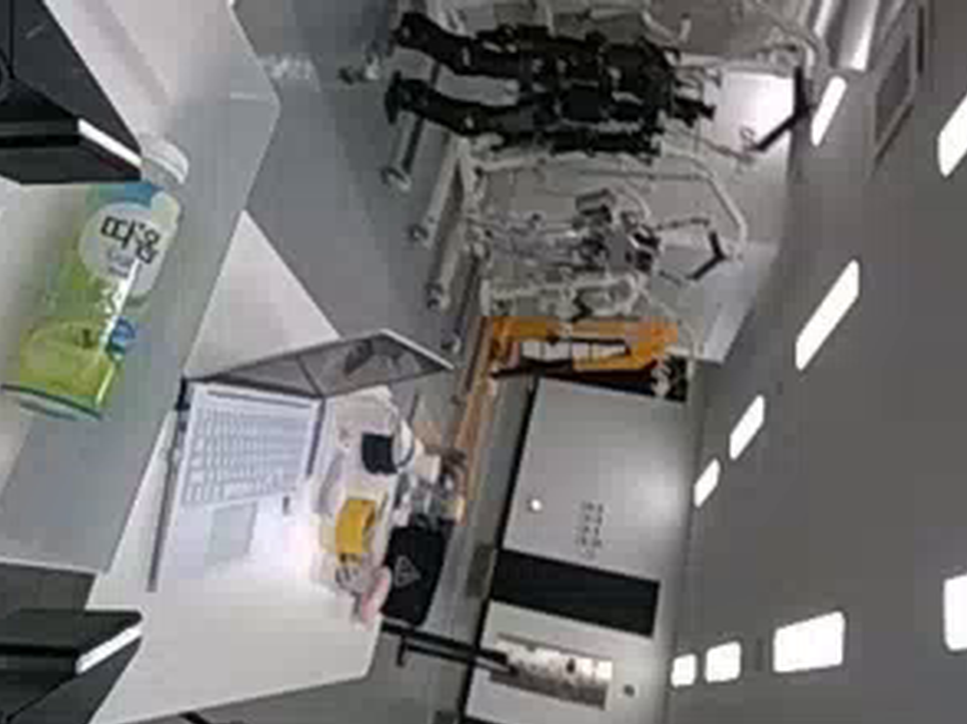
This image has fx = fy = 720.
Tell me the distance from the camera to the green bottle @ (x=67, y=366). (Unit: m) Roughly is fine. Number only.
0.40

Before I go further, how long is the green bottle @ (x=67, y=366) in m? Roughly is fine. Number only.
0.19

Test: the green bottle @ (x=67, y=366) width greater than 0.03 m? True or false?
True

